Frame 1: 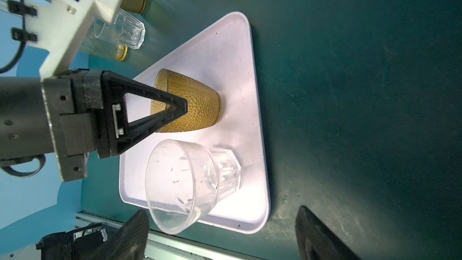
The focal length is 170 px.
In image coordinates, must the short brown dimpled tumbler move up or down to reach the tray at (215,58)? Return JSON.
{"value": "up"}

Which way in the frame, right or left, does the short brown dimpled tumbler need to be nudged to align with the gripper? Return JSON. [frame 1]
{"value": "right"}

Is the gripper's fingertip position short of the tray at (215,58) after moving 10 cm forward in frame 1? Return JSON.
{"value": true}

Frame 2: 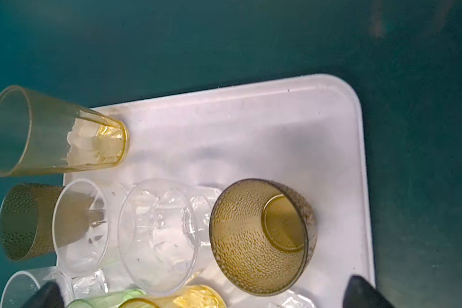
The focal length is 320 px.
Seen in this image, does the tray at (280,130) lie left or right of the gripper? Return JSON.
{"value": "right"}

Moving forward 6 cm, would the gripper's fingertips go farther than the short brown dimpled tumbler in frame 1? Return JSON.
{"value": false}

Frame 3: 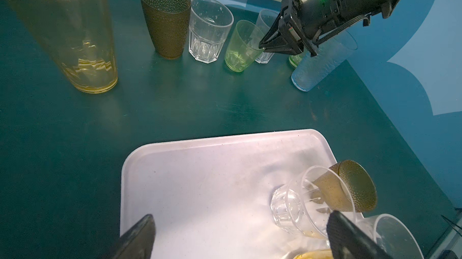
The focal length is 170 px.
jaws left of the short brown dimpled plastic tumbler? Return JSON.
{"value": false}

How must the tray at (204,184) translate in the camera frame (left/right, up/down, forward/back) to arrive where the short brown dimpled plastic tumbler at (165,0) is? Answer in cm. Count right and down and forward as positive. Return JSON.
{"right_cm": -7.9, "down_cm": -28.5, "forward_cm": 4.9}

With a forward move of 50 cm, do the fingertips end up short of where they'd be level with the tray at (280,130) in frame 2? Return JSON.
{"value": false}

